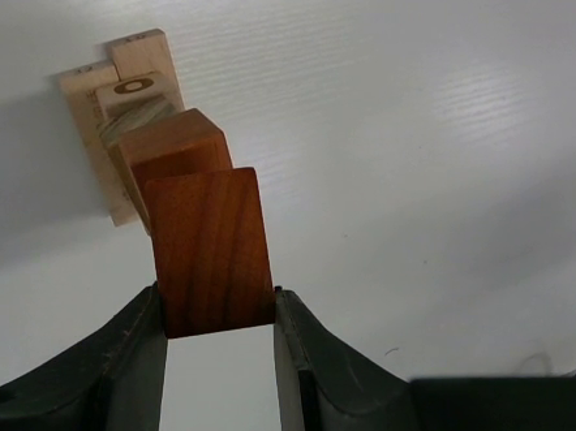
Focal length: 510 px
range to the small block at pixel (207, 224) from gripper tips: 23 mm
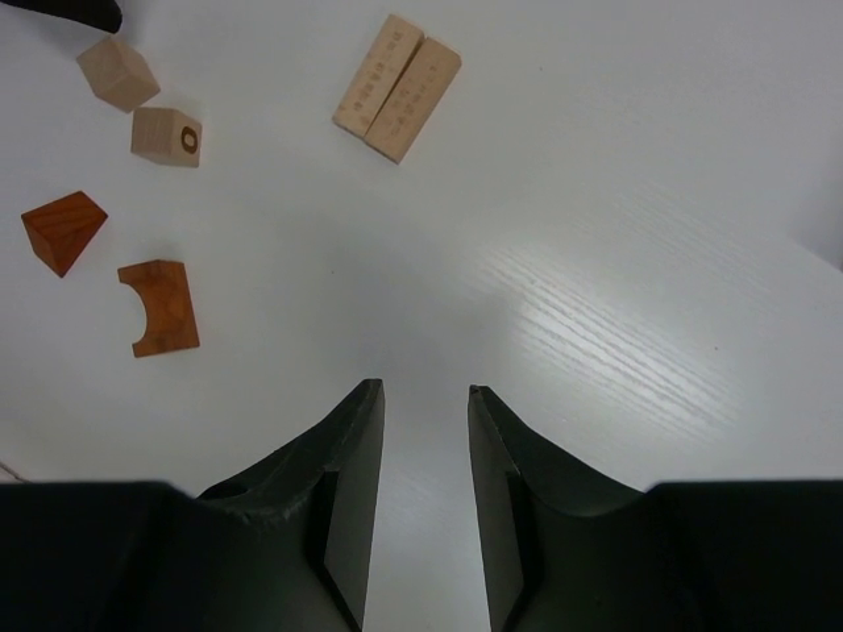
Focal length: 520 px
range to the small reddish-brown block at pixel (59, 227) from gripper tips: 327 mm
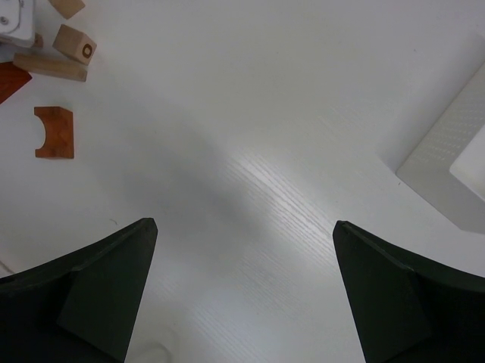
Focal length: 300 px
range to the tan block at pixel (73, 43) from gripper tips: 337 mm
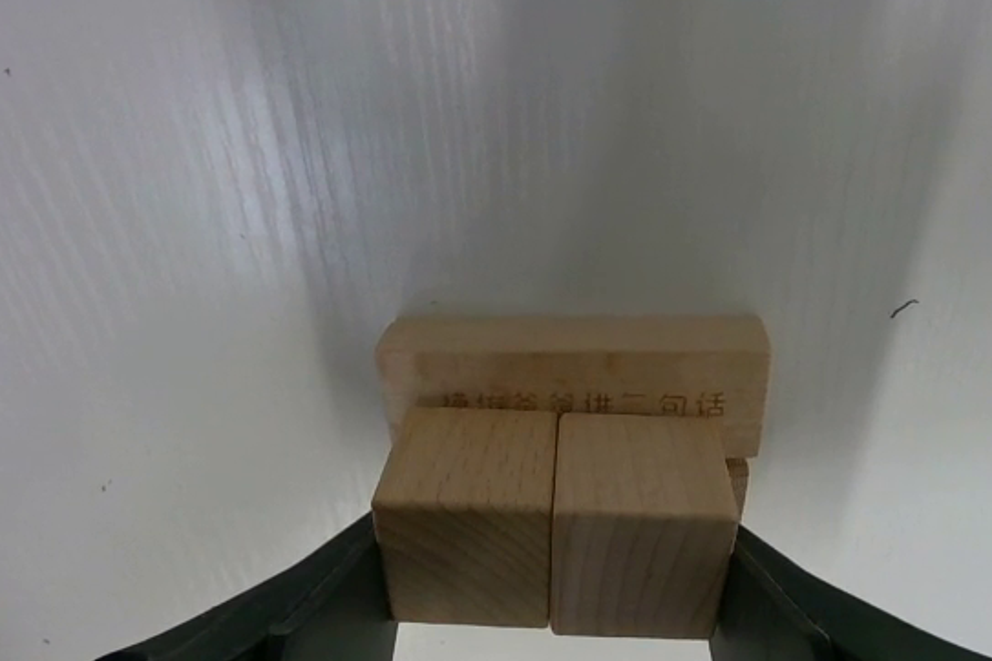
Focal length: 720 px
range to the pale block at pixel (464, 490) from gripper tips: 34 mm
